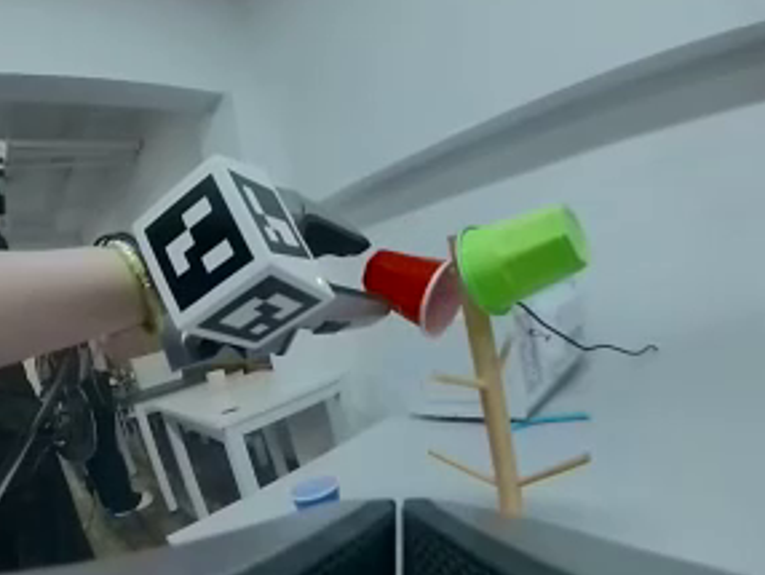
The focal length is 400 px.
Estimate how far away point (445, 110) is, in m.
1.215
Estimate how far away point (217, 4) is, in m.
1.730
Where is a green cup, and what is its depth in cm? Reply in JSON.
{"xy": [509, 260], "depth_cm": 26.6}
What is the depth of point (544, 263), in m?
0.257
